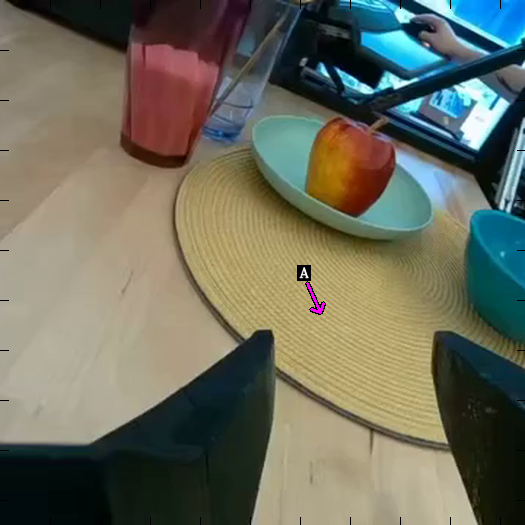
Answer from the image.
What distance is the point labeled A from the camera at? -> The distance from the camera to the point labeled A is 33.5cm.
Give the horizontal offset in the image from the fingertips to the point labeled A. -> The lateral shift required before the jaws line up with the point labeled A is 0.3cm left.
